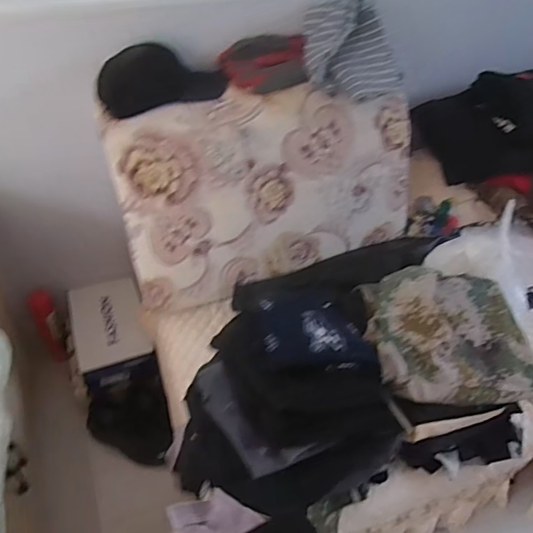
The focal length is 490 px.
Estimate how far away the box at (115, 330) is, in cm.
136.7
